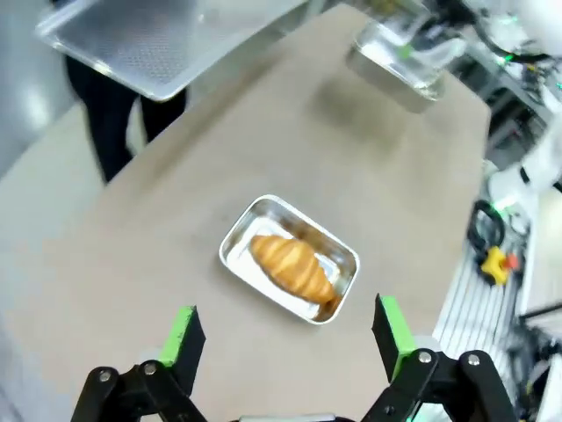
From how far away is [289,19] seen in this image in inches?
85.80

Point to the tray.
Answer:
(167, 40)

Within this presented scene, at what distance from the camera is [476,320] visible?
0.687 metres

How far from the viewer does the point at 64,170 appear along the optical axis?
1363 millimetres

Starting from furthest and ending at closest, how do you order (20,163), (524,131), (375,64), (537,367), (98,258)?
(524,131), (20,163), (537,367), (375,64), (98,258)

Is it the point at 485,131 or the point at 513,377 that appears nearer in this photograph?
the point at 513,377

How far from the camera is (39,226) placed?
1.232 m

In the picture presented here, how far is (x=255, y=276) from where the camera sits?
466mm

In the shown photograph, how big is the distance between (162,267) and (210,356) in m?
0.146

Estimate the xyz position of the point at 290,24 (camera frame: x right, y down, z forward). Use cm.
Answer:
(6.9, -146.6, 214.0)

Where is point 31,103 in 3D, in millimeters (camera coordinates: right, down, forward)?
(-1541, -693, 1442)

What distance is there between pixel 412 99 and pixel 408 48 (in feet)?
0.343

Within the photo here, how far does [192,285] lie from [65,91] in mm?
1822

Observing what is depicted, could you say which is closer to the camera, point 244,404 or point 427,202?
point 244,404

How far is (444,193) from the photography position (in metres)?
0.632

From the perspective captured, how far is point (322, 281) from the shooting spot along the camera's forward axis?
0.458 metres

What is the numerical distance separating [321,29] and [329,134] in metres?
0.379

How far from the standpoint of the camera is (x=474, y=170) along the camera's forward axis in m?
0.694
